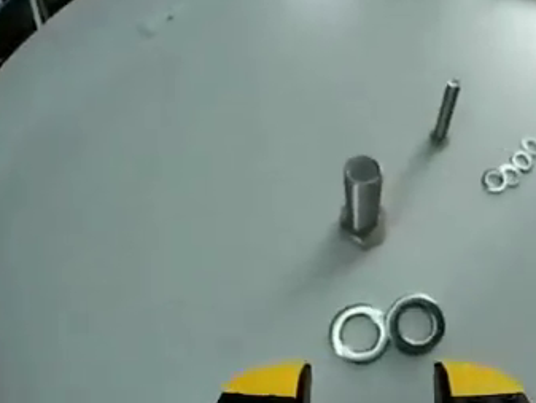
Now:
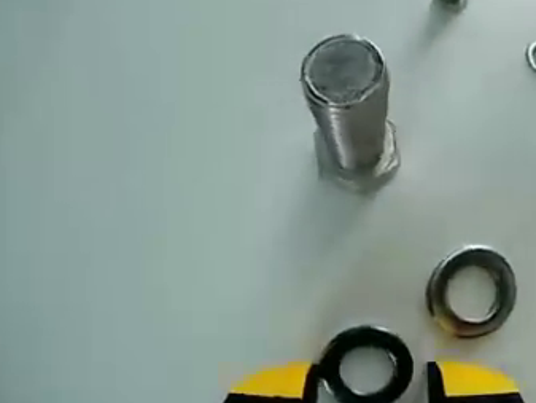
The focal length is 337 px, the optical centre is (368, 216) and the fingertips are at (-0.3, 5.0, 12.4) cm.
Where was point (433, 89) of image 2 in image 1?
[416, 196]
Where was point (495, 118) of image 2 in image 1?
[453, 218]
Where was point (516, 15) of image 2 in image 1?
[482, 151]
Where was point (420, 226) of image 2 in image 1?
[390, 278]
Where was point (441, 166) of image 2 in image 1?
[411, 243]
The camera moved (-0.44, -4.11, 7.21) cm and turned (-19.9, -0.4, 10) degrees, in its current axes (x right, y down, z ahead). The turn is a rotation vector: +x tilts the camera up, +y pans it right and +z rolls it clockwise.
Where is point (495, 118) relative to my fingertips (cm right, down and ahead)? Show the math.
In image 1: (453, 218)
Lens distortion: too large to triangulate
Depth ≈ 13.6 cm
Right of the camera ≈ 5.6 cm
Down from the camera ≈ -4.3 cm
From the fingertips = (right, down, depth) - fingertips = (5.6, -4.3, 13.6) - (-0.3, 5.0, 12.4) = (5.9, -9.3, 1.2) cm
Between the fingers? no
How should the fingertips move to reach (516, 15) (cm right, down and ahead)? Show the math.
In image 1: (482, 151)
Lens distortion: too large to triangulate
Depth ≈ 14.2 cm
Right of the camera ≈ 7.8 cm
Down from the camera ≈ -10.6 cm
From the fingertips = (right, down, depth) - fingertips = (7.8, -10.6, 14.2) - (-0.3, 5.0, 12.4) = (8.1, -15.6, 1.8) cm
Between the fingers? no
